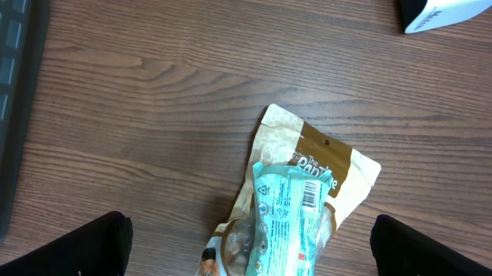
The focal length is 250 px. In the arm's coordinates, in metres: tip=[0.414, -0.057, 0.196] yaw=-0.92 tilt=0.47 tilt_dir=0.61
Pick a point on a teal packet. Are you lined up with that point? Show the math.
Teal packet: at (290, 192)
Spot straight below the gripper: (242, 169)
Error right in the image ≈ 0.047 m
Error up in the image ≈ -0.016 m
Image right, in the arm's axes = (cos(yaw), sin(yaw)) = (cos(-0.92), sin(-0.92)) = (0.606, -0.796)
Image up, in the arm's axes = (-sin(yaw), cos(yaw)) = (0.796, 0.606)
Move = error right · image right + error up · image up = 0.047 · (0.606, -0.796) + (-0.016) · (0.796, 0.606) = (0.016, -0.047) m
Target = tip + move = (0.414, -0.057) + (0.016, -0.047) = (0.430, -0.104) m
Length of the move = √(0.016² + (-0.047)²) = 0.050 m
Lined up (within 0.02 m)? 0.050 ≥ 0.02, so no
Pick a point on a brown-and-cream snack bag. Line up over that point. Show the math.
Brown-and-cream snack bag: at (289, 144)
Spot straight below the gripper: (242, 169)
Error right in the image ≈ 0.048 m
Error up in the image ≈ 0.030 m
Image right, in the arm's axes = (cos(yaw), sin(yaw)) = (cos(-0.92), sin(-0.92)) = (0.606, -0.796)
Image up, in the arm's axes = (-sin(yaw), cos(yaw)) = (0.796, 0.606)
Move = error right · image right + error up · image up = 0.048 · (0.606, -0.796) + 0.030 · (0.796, 0.606) = (0.053, -0.020) m
Target = tip + move = (0.414, -0.057) + (0.053, -0.020) = (0.467, -0.077) m
Length of the move = √(0.053² + (-0.020)²) = 0.057 m
Lined up before moving (within 0.02 m)? 0.057 ≥ 0.02, so no
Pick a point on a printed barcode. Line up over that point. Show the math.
Printed barcode: at (311, 187)
Spot straight below the gripper: (242, 169)
Error right in the image ≈ 0.067 m
Error up in the image ≈ -0.011 m
Image right, in the arm's axes = (cos(yaw), sin(yaw)) = (cos(-0.92), sin(-0.92)) = (0.606, -0.796)
Image up, in the arm's axes = (-sin(yaw), cos(yaw)) = (0.796, 0.606)
Move = error right · image right + error up · image up = 0.067 · (0.606, -0.796) + (-0.011) · (0.796, 0.606) = (0.032, -0.060) m
Target = tip + move = (0.414, -0.057) + (0.032, -0.060) = (0.446, -0.117) m
Length of the move = √(0.032² + (-0.060)²) = 0.068 m
Lined up before moving (within 0.02 m)? 0.068 ≥ 0.02, so no
